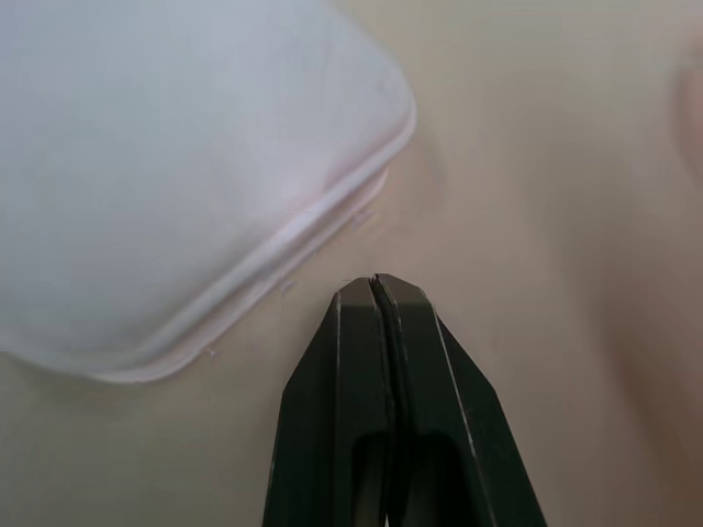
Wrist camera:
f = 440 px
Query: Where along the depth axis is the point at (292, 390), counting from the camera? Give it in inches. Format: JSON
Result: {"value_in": 2.5}
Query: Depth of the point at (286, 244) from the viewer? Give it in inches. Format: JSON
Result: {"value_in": 3.4}
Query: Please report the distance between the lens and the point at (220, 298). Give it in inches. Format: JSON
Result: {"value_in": 3.3}
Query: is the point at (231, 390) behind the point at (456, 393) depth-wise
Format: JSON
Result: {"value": true}
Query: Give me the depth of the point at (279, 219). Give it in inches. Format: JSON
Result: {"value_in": 3.4}
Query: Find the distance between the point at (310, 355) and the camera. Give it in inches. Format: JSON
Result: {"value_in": 2.7}
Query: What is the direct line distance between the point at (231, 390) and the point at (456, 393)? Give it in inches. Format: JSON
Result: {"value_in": 1.9}
